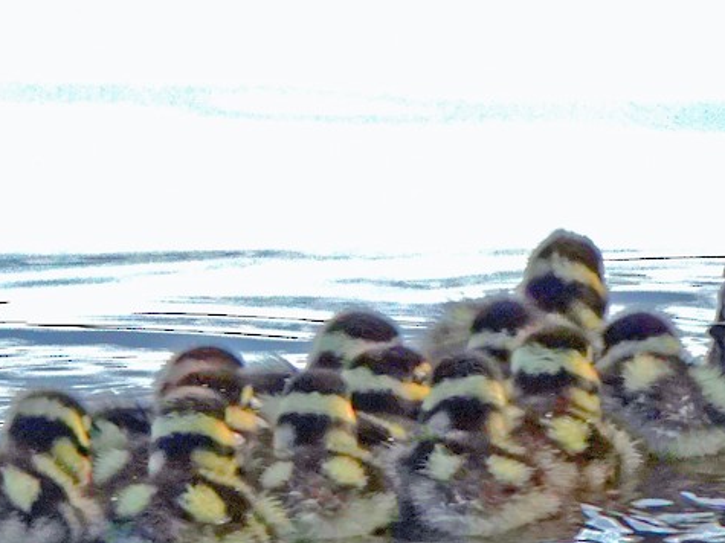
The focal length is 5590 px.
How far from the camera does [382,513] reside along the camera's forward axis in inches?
431

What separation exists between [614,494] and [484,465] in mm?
690

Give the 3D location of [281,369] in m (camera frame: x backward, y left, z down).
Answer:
(-12.55, 0.18, 0.22)

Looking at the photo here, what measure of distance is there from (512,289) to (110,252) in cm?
130

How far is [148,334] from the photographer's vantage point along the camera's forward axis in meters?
14.7

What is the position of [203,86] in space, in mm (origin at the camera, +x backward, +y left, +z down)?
(-21087, 599, -700)

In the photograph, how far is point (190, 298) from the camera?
50.7 feet

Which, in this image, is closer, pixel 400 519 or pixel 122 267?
pixel 400 519

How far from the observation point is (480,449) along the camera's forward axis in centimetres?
1107

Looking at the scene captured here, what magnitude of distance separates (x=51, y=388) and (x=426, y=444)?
78 centimetres

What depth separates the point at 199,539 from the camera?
34.2ft

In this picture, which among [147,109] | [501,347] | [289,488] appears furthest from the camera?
[147,109]

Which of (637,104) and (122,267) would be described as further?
(637,104)

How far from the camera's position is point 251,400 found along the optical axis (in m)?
12.2

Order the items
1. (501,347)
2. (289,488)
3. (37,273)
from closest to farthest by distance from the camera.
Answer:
(289,488)
(501,347)
(37,273)

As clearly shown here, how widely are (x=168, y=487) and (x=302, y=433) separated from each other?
0.71m

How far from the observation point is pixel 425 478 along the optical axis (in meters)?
11.1

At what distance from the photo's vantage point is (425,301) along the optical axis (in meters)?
15.6

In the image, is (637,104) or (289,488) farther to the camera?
(637,104)

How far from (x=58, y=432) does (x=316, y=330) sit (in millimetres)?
4016

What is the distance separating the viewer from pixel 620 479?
11.9 m

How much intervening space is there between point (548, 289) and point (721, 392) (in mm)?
1555

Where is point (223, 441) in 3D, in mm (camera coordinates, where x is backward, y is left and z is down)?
(-10787, 268, 329)
